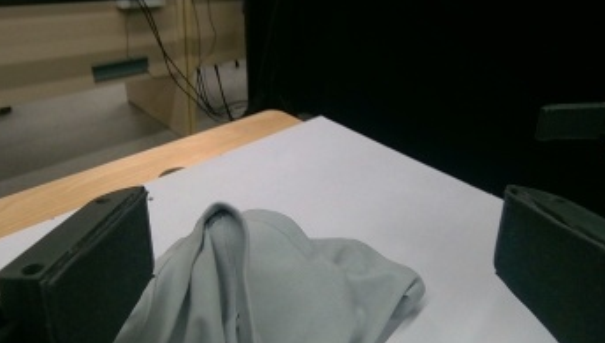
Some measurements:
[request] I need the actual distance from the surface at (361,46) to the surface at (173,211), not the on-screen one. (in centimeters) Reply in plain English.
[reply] Looks like 82 centimeters.
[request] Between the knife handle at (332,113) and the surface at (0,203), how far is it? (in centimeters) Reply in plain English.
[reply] The camera can't see the knife handle from here.
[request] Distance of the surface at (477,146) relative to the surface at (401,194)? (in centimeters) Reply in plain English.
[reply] ~57 centimeters
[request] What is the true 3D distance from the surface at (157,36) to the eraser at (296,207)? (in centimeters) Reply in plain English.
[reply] The camera can't see the eraser from here.
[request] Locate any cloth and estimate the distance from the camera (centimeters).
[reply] (262,312), 23 centimeters
